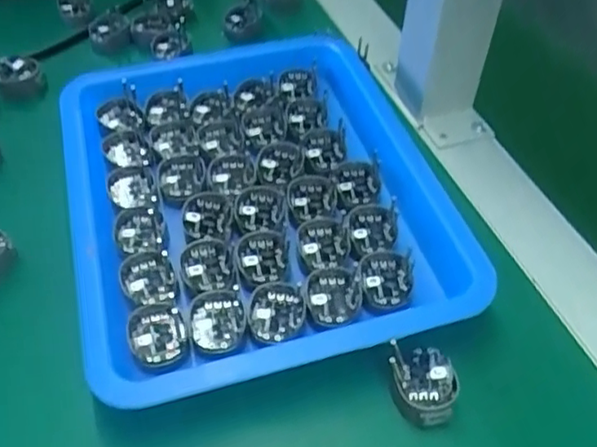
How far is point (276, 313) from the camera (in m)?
0.275
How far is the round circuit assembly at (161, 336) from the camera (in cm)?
27.0
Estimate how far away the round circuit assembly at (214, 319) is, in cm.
27.4
